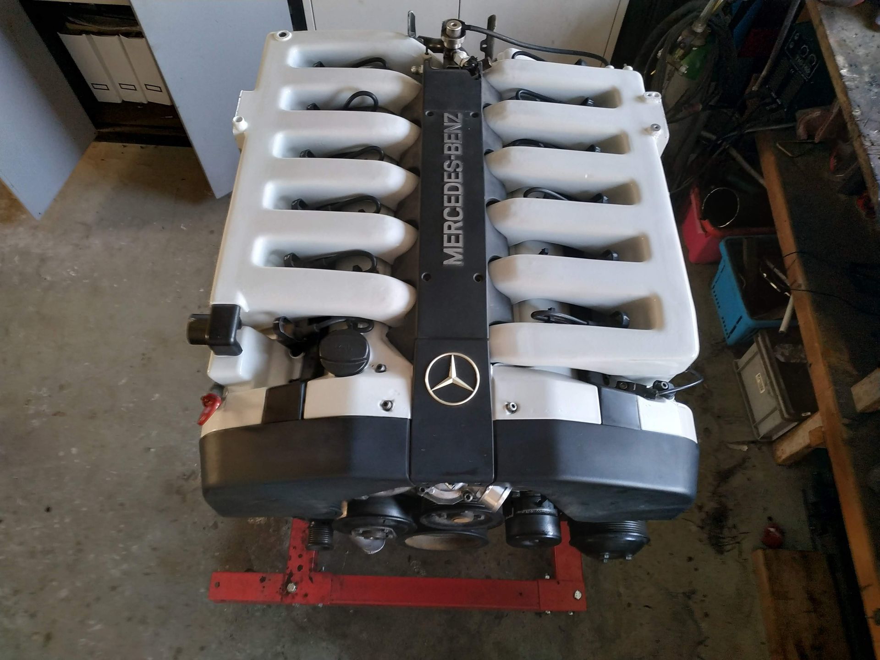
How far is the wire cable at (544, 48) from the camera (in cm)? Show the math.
Endpoints: (465, 29), (608, 62)
Physical size ≈ 24.5 cm
Size in pixels = √((608 − 465)² + (62 − 29)²) = 147 px
Focal length ≈ 610 px
Distance from the camera = focal length × physical size / size in pixels = 610 × 24.5 / 147 = 101.7 cm
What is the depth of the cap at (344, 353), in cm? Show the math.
Endpoints: (318, 353), (370, 353)
Physical size ≈ 6.7 cm
Size in pixels = 370 − 318 = 52 px
Distance from the camera = focal length × physical size / size in pixels = 610 × 6.7 / 52 = 78.6 cm
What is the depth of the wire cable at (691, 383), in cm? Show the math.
Endpoints: (660, 395), (702, 375)
Physical size ≈ 6.1 cm
Size in pixels = √((702 − 660)² + (395 − 375)²) = 47 px
Distance from the camera = focal length × physical size / size in pixels = 610 × 6.1 / 47 = 79.2 cm
